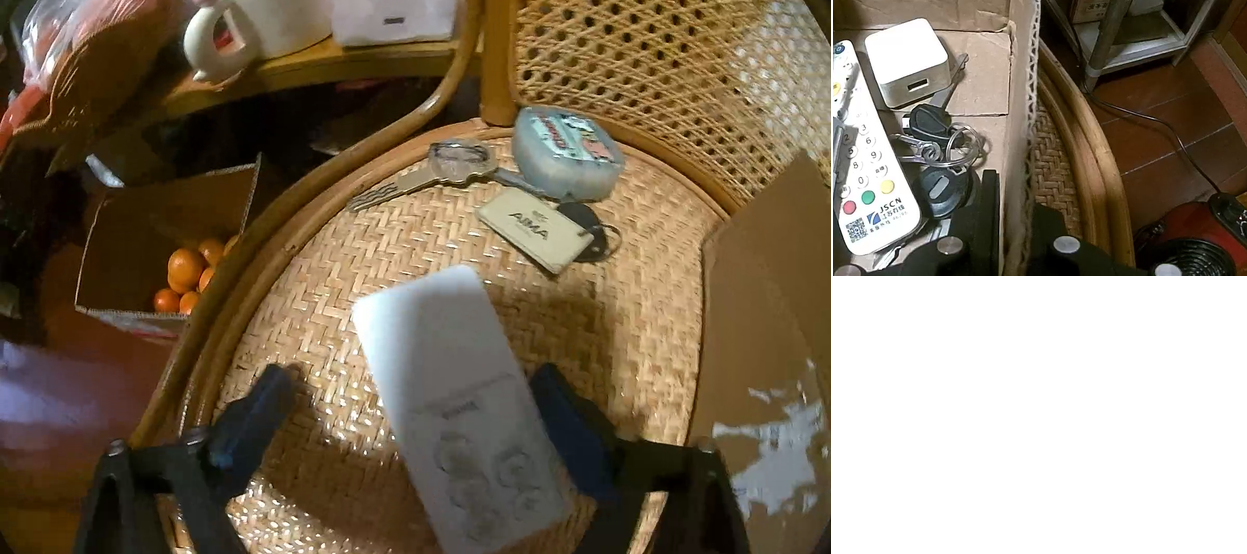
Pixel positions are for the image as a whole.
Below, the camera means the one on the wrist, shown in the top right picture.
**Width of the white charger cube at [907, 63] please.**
About 4.6 cm.

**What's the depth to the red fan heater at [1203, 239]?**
About 41.1 cm.

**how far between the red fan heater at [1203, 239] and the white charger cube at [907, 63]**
About 49.6 cm.

